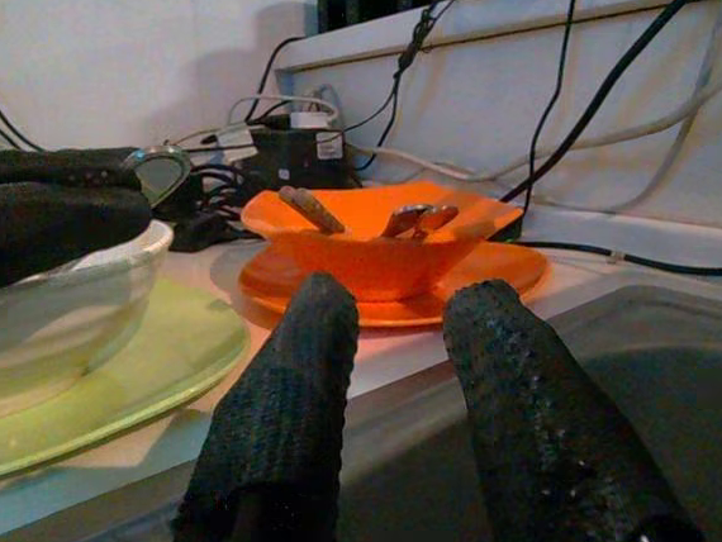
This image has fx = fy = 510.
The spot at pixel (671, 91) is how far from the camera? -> 36.1 cm
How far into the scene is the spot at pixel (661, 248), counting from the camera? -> 38.9 cm
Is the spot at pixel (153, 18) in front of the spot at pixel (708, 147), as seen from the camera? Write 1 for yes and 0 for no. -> 0
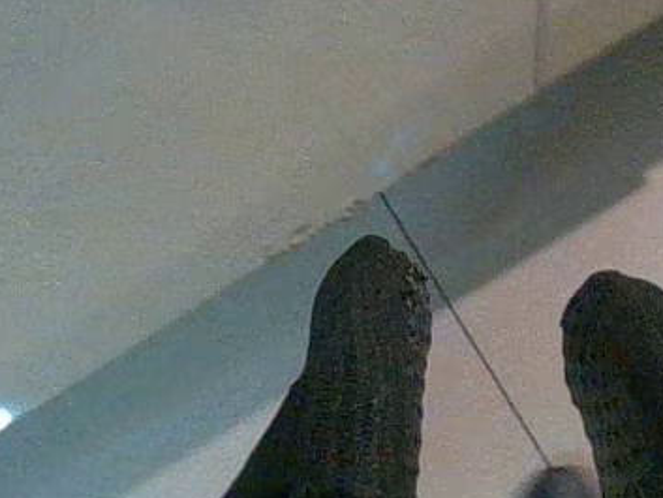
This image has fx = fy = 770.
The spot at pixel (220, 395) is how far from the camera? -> 69.7 cm
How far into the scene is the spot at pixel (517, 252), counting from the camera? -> 65.3 cm
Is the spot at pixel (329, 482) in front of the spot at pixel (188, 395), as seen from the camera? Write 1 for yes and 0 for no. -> 1
